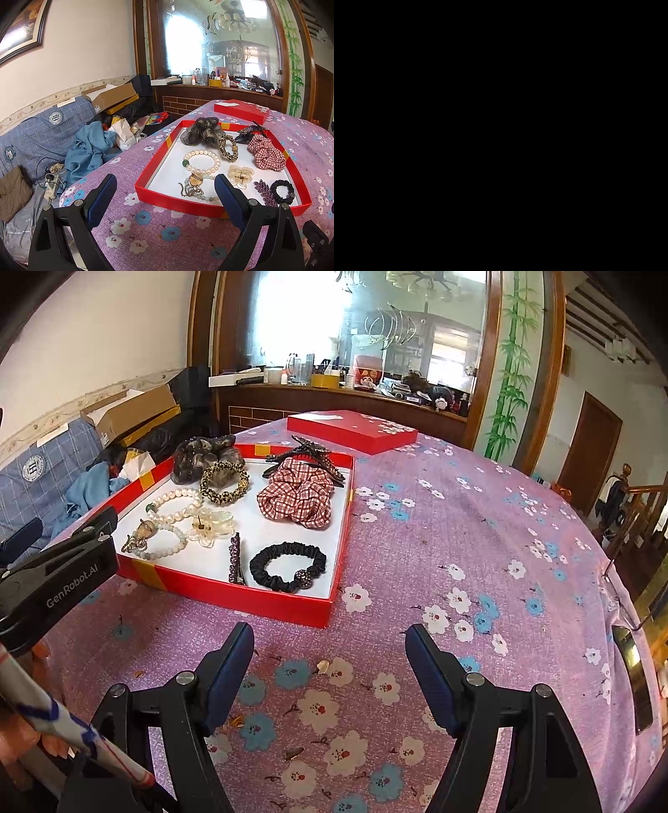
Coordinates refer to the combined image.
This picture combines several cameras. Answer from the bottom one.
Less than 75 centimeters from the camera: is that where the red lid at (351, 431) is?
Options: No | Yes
Yes
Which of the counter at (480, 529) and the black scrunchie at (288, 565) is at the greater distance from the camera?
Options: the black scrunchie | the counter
the counter
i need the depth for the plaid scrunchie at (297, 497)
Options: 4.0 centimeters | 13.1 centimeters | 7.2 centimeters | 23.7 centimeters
23.7 centimeters
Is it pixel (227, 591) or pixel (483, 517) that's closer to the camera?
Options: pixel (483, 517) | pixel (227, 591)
pixel (227, 591)
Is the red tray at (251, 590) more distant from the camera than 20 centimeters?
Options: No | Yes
No
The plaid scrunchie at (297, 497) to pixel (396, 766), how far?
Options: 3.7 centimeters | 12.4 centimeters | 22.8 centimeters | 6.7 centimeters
22.8 centimeters
